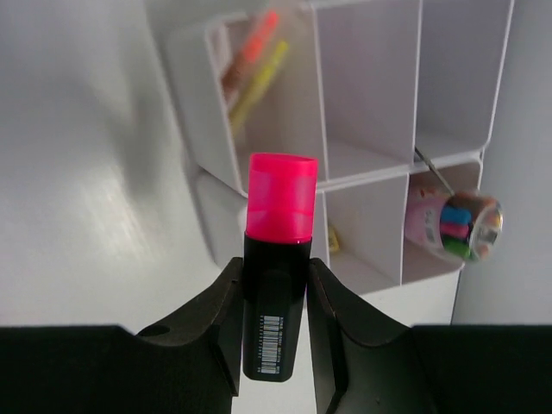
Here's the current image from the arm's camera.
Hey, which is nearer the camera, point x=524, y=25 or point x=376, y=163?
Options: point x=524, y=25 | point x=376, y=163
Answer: point x=376, y=163
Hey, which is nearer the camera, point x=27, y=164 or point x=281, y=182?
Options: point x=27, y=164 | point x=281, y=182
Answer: point x=281, y=182
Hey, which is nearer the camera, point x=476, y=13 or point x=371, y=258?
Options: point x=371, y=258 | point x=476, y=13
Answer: point x=476, y=13
